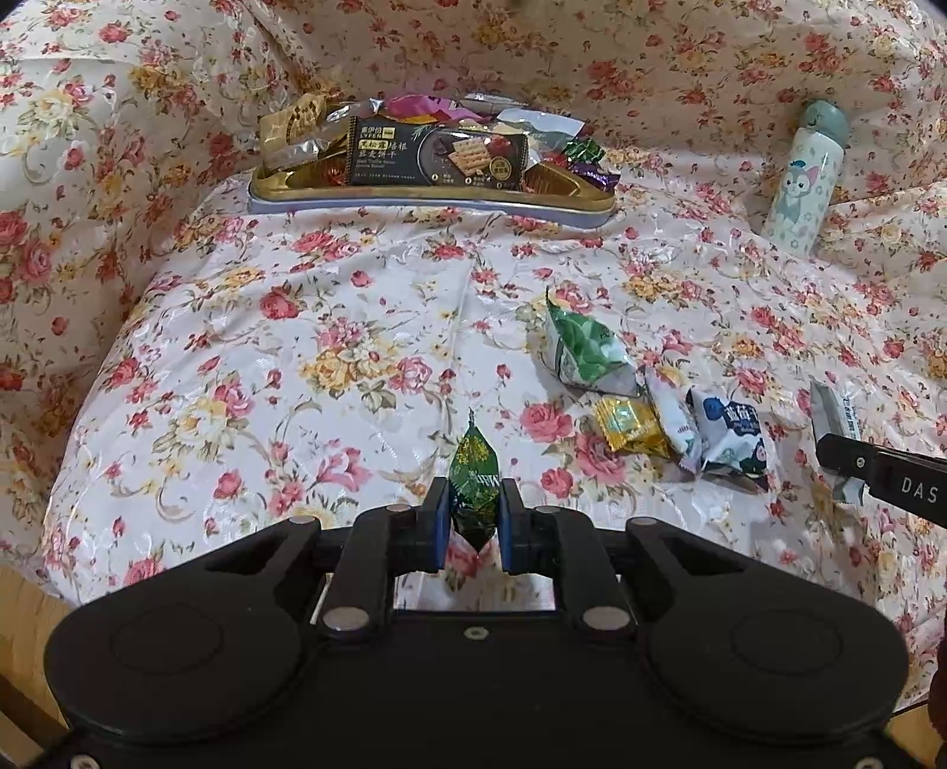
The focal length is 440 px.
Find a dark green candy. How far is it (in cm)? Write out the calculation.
Location: (474, 474)
Endpoints: (449, 480), (499, 480)
Size in the image = 499 − 449 = 50 px
Real size ≈ 1.6 cm
Depth = focal length × real size / size in the image = 440 × 1.6 / 50 = 14.1 cm
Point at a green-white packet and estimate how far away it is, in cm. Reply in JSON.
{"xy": [583, 349], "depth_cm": 22.3}
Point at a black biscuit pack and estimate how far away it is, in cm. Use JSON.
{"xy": [438, 157], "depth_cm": 29.7}
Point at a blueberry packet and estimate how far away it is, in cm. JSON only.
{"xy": [731, 435], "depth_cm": 20.4}
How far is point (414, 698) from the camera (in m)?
0.045
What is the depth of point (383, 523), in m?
0.093
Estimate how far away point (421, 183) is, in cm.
29.9
